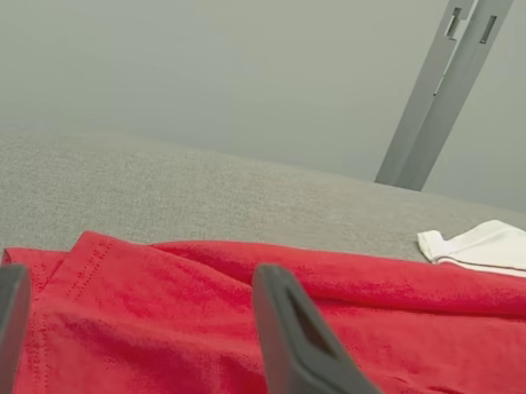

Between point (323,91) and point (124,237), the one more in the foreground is point (124,237).
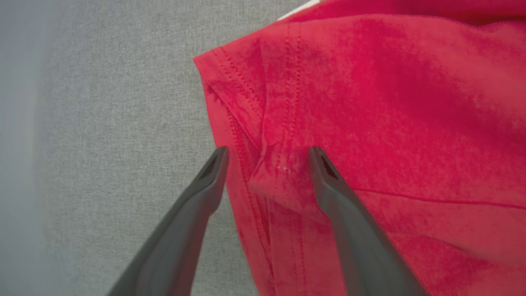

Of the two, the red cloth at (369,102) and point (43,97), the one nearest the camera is the red cloth at (369,102).
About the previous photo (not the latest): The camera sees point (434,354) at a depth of 10.0 inches.
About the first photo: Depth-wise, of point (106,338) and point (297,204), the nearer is point (106,338).
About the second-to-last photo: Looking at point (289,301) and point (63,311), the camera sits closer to point (289,301).
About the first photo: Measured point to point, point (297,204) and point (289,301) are 14.1 inches apart.
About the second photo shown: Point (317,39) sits 3.6 inches from the camera.
